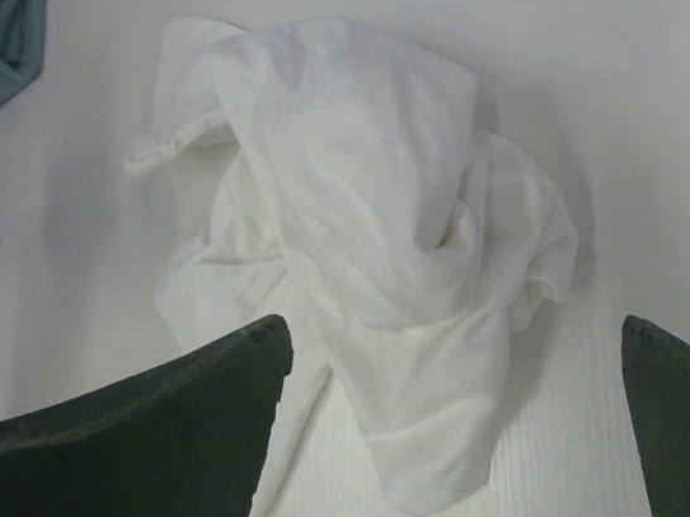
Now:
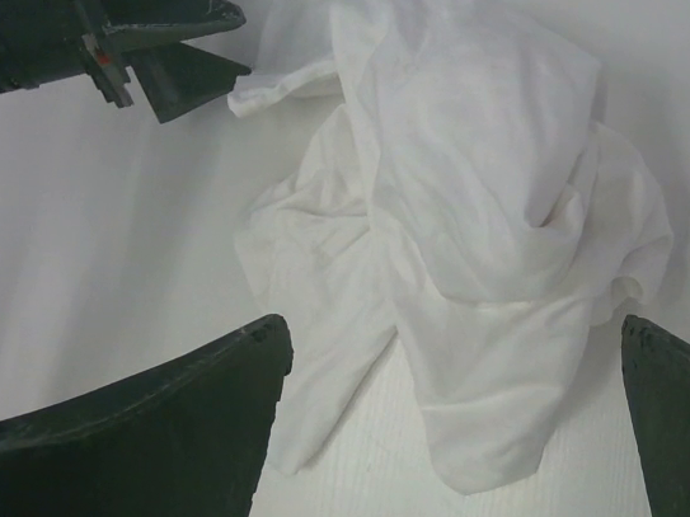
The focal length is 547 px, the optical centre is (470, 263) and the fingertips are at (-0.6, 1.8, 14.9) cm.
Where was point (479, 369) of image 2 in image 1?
[412, 392]
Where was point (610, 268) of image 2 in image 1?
[516, 275]
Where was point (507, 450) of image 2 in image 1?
[453, 467]
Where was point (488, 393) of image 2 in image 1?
[425, 414]
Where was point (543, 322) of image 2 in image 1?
[461, 337]
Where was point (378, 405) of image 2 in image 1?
[325, 445]
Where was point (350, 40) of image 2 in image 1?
[233, 87]
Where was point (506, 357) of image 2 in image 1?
[435, 377]
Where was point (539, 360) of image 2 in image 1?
[466, 374]
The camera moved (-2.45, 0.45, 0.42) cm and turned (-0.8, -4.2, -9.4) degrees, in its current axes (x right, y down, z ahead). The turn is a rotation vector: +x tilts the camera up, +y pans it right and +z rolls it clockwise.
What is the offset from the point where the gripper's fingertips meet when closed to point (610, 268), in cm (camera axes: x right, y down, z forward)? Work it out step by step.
In image 1: (516, 275)
Lens distortion: small
Without the rotation = (516, 275) rotated by (0.8, 4.2, 9.4) degrees = (555, 278)
Shift in x = 555 − 610 = -55 px
Pixels from centre = 555 − 470 = 85 px
Depth = (focal length × move right − pixels from centre × move ahead) / shift = (547 × (-2.45) − 85 × 0.42) / (-55) = (-1340.15 − 35.7) / (-55) = -1375.85 / (-55) = 25.0 cm
Right of the camera = (x − centre x) × depth / focal length = (610 − 470) × 25.0 / 547 = 6.4 cm
Down from the camera = (y − centre y) × depth / focal length = (268 − 263) × 25.0 / 547 = 0.2 cm
From the fingertips = (right, down, depth) − fingertips = (6.4, 0.2, 25.0) − (-0.6, 1.8, 14.9) = (7.0, -1.6, 10.1) cm
Is that point where the fingertips would close? no
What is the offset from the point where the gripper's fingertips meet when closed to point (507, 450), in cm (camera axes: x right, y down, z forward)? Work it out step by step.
In image 1: (453, 467)
Lens distortion: small
Without the rotation = (453, 467) rotated by (0.8, 4.2, 9.4) degrees = (461, 456)
Shift in x = 461 − 507 = -46 px
Pixels from centre = 461 − 470 = -9 px
Depth = (focal length × move right − pixels from centre × move ahead) / shift = (547 × (-2.45) − (-9) × 0.42) / (-46) = (-1340.15 − (-3.78)) / (-46) = -1336.37 / (-46) = 29.1 cm
Right of the camera = (x − centre x) × depth / focal length = (507 − 470) × 29.1 / 547 = 2.0 cm
Down from the camera = (y − centre y) × depth / focal length = (450 − 263) × 29.1 / 547 = 9.9 cm
From the fingertips = (right, down, depth) − fingertips = (2.0, 9.9, 29.1) − (-0.6, 1.8, 14.9) = (2.6, 8.1, 14.2) cm
Is that point where the fingertips would close? no
